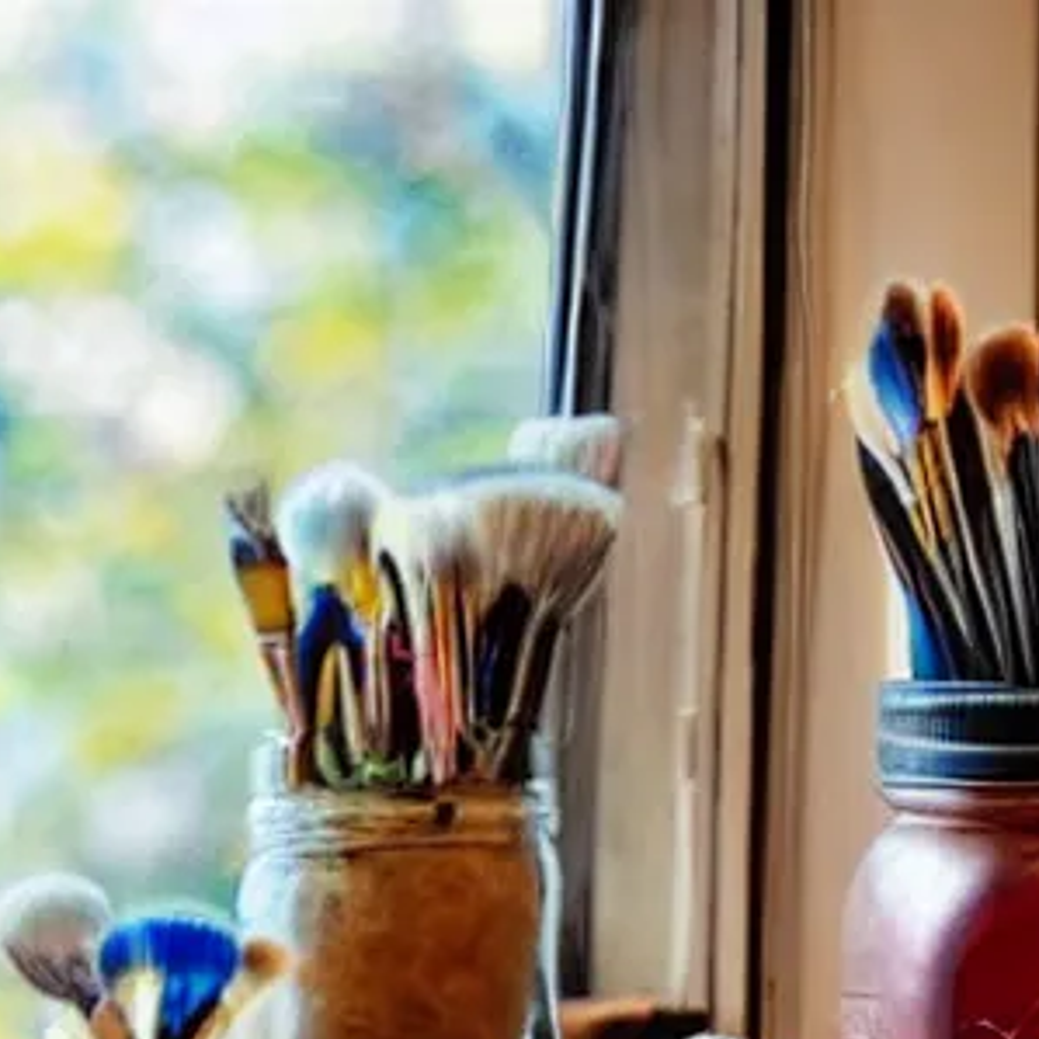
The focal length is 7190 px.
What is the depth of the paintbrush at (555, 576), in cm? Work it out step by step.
Edge pixels: (519, 470), (519, 780)
Physical size across the line of sight ≈ 7.1 cm
Apparent size = 780 - 470 = 310 px
Distance from the camera = focal length × physical size / apparent size = 7190 × 7.1 / 310 = 164.7 cm
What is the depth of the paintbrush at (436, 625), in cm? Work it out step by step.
Edge pixels: (438, 498), (436, 788)
Physical size across the line of sight ≈ 6.6 cm
Apparent size = √((438 - 436)² + (788 - 498)²) = 290 px
Distance from the camera = focal length × physical size / apparent size = 7190 × 6.6 / 290 = 163.6 cm
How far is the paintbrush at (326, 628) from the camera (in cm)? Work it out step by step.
Edge pixels: (331, 463), (324, 780)
Physical size across the line of sight ≈ 7.3 cm
Apparent size = √((331 - 324)² + (780 - 463)²) = 317 px
Distance from the camera = focal length × physical size / apparent size = 7190 × 7.3 / 317 = 165.6 cm
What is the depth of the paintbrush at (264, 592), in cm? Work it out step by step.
Edge pixels: (240, 488), (300, 735)
Physical size across the line of sight ≈ 5.8 cm
Apparent size = √((300 - 240)² + (735 - 488)²) = 254 px
Distance from the camera = focal length × physical size / apparent size = 7190 × 5.8 / 254 = 164.2 cm
